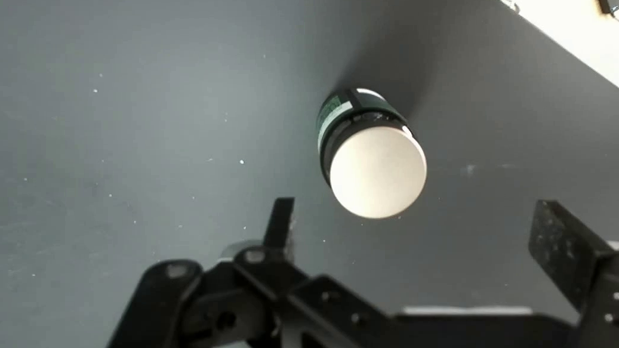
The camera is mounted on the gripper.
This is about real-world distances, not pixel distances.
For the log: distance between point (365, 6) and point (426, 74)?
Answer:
0.071 m
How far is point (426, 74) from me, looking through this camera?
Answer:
0.340 m
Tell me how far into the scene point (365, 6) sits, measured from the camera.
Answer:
0.322 m
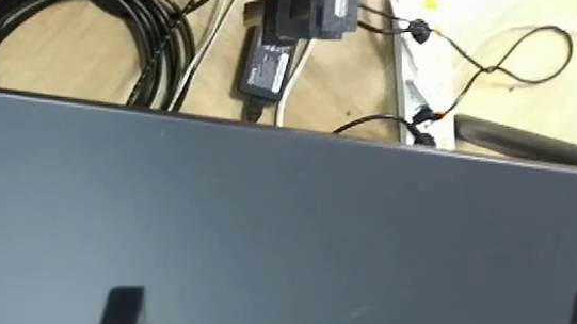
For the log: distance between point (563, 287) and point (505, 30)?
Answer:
0.865 m
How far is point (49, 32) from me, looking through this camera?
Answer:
1.180 m
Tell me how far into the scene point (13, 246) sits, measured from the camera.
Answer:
0.423 m
